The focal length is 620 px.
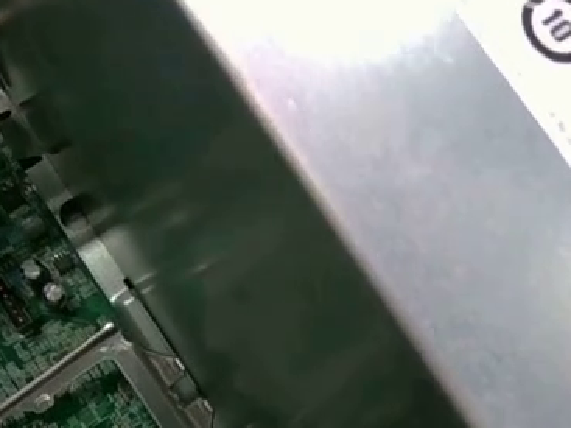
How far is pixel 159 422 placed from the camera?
0.554 ft

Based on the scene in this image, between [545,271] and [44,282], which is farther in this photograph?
[44,282]

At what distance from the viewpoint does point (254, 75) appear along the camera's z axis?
46 millimetres

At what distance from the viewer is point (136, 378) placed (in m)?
0.170

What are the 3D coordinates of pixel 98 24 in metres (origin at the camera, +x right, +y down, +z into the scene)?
(-0.020, -0.020, 0.066)

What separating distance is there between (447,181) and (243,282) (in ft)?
0.108

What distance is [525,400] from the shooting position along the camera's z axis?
4.4cm

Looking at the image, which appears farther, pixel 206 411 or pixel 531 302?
pixel 206 411

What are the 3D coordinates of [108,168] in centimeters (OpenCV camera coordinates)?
(-3.2, -0.8, 10.9)

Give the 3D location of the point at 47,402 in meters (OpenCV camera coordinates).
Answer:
(-0.065, 0.052, 0.161)

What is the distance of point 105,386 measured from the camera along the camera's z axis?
16.7cm

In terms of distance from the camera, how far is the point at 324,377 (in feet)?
0.217

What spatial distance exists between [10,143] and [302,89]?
0.530 feet

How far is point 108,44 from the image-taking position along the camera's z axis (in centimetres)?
6.8

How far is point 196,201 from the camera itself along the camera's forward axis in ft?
0.234

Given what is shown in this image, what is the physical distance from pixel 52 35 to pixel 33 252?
100 mm

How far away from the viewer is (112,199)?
12.5 centimetres

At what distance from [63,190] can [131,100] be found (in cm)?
12.5

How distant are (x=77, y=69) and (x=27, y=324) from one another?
4.02 inches

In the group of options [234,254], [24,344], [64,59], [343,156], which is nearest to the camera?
[343,156]

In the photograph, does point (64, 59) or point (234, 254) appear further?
point (64, 59)

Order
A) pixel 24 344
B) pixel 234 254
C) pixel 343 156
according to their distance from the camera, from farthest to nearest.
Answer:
pixel 24 344, pixel 234 254, pixel 343 156
